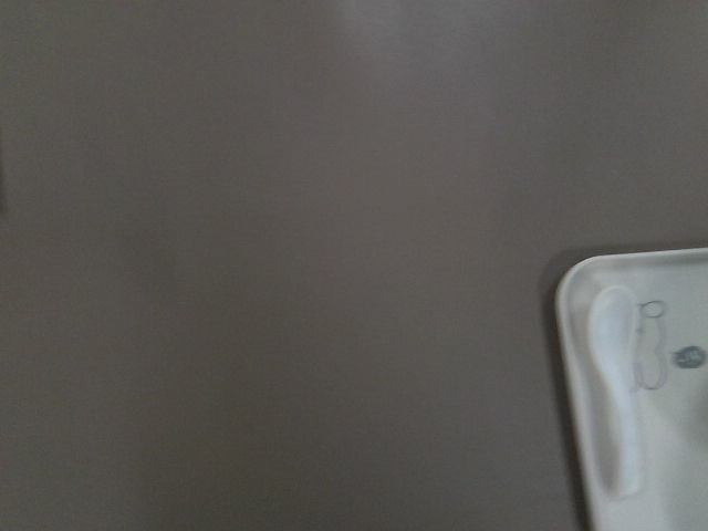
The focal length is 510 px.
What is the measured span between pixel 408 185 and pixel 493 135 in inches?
2.90

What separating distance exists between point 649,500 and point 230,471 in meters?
0.297

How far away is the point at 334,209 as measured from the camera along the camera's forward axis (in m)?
0.340

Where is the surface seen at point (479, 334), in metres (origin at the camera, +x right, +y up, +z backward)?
(0.087, -0.046, -0.356)

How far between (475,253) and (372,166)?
9.4 centimetres

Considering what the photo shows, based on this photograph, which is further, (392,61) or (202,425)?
(392,61)

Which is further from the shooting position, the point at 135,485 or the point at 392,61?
the point at 392,61

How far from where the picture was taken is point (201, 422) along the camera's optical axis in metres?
0.318

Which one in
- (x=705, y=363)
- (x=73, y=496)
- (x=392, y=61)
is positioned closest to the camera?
(x=73, y=496)

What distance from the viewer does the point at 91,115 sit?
31.5 centimetres

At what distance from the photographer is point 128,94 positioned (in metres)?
0.319

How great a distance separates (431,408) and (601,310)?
0.466 ft

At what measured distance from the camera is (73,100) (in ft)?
1.029

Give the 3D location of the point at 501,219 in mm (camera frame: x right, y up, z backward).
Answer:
(104, 34, -363)

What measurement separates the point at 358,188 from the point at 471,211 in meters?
0.081

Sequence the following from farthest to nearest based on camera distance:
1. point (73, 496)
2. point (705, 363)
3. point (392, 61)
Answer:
point (705, 363)
point (392, 61)
point (73, 496)

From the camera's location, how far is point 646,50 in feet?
1.282

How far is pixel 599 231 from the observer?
376mm

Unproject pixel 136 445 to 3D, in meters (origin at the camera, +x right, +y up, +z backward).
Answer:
(-0.132, -0.108, -0.310)

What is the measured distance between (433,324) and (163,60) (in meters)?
0.245

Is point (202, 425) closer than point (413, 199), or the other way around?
point (202, 425)

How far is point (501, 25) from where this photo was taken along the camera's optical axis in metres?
0.370

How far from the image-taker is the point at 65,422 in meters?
0.304
